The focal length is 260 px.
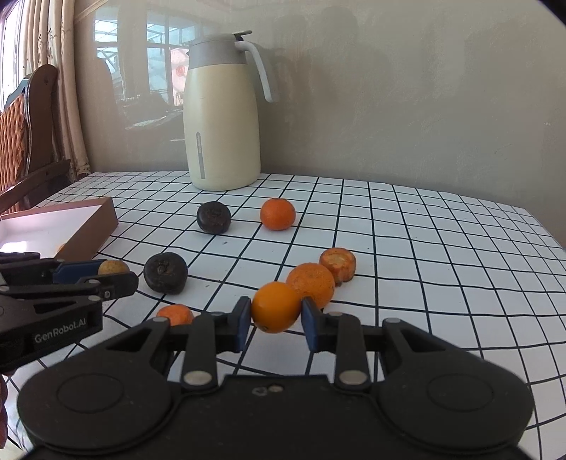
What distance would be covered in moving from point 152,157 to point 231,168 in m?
0.316

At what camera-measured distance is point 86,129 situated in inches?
24.18

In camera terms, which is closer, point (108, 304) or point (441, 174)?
point (108, 304)

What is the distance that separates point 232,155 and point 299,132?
0.153 metres

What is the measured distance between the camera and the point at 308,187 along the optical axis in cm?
44.0

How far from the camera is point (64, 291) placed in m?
0.105

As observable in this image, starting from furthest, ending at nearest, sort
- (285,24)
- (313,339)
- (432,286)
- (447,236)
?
(285,24) > (447,236) > (432,286) > (313,339)

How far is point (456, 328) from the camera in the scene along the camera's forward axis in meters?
0.177

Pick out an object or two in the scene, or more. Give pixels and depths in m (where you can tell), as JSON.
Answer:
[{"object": "small orange", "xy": [175, 314], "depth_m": 0.174}, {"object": "rougher orange", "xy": [313, 283], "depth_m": 0.195}, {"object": "yellow fruit", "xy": [112, 267], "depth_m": 0.167}, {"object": "wooden chair", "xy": [25, 142]}]

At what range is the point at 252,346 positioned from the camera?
0.181 metres

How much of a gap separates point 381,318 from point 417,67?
1.438 ft

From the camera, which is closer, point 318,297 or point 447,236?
point 318,297

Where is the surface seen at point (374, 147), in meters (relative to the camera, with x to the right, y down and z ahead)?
(0.183, -0.174, 0.453)

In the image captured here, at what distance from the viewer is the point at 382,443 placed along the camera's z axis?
0.036m

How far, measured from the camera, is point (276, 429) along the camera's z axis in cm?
4.2

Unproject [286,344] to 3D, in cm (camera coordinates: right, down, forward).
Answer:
(0.7, 7.6, 18.3)

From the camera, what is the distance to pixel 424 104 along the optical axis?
381mm

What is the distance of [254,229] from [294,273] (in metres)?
0.133
